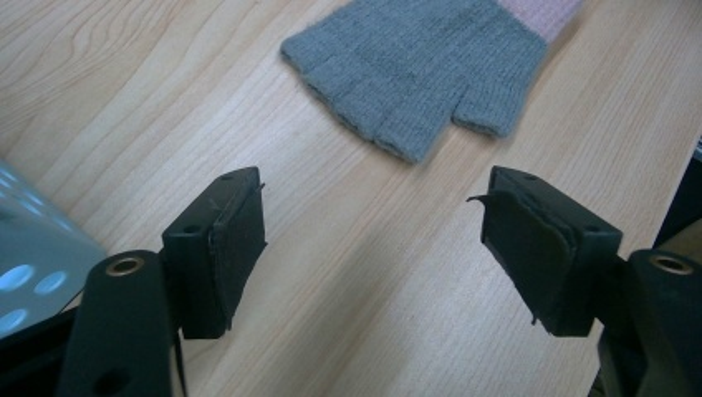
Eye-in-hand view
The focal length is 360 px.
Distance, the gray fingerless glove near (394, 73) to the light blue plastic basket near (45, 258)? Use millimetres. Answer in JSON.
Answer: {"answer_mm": 158}
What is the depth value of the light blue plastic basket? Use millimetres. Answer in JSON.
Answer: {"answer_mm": 112}
